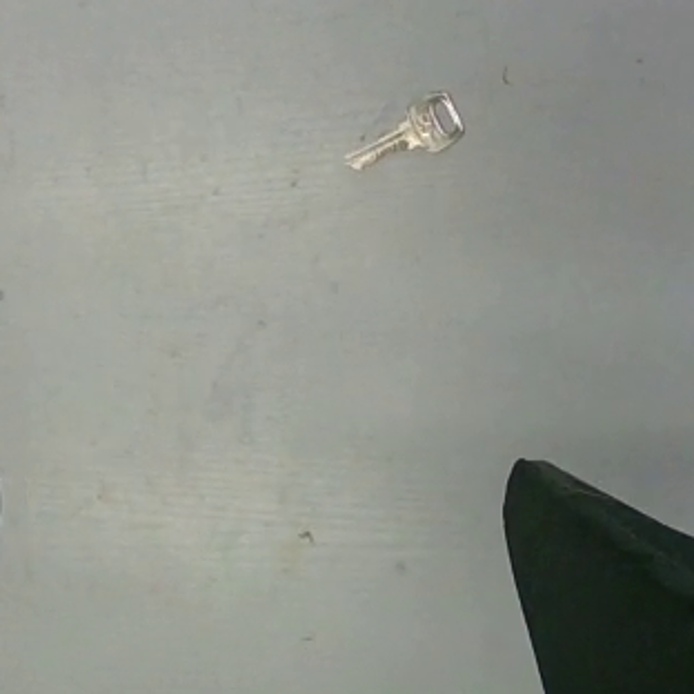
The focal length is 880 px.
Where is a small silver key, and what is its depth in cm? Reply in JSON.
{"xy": [432, 125], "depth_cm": 38.2}
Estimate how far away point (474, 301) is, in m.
0.387
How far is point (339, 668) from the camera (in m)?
0.417
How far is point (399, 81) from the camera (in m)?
0.383
